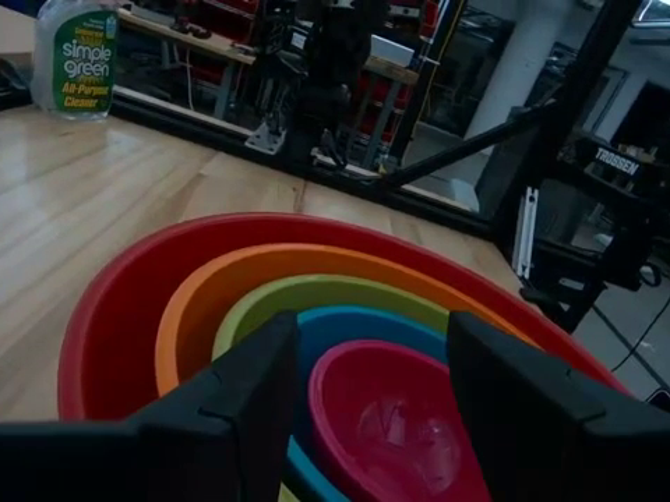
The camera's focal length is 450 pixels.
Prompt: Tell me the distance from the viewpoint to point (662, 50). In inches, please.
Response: 175.7

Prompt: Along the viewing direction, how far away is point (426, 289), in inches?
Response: 11.8

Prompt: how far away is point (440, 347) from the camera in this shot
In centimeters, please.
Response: 28.2

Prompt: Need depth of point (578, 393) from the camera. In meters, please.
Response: 0.065

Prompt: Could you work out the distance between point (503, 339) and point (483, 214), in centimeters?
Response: 76.3

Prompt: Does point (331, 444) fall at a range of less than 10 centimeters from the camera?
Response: no

